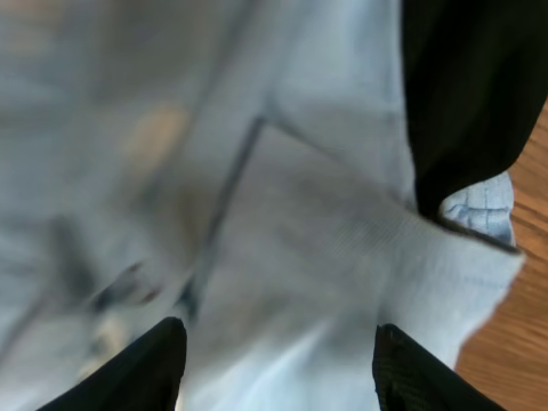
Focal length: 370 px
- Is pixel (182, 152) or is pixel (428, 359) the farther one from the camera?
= pixel (182, 152)
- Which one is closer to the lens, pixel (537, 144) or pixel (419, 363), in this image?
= pixel (419, 363)
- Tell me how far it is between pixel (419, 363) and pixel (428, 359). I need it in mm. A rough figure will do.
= 3
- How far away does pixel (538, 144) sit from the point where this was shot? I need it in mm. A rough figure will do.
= 131
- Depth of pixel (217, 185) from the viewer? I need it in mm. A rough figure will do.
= 110
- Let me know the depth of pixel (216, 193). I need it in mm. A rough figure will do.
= 111
